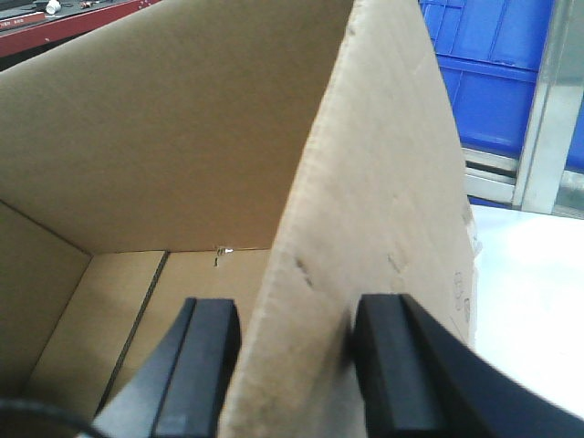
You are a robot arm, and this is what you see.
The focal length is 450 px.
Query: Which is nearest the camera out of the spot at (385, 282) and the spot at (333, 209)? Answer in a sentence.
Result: The spot at (333, 209) is the nearer one.
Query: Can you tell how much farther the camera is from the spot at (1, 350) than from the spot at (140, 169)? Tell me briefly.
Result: About 0.064 m.
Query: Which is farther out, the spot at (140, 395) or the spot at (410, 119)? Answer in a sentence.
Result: The spot at (410, 119) lies farther out.
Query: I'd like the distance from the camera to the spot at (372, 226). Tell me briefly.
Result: About 0.126 m.
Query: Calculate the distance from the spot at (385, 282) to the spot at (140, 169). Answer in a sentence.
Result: I'd say 0.226 m.
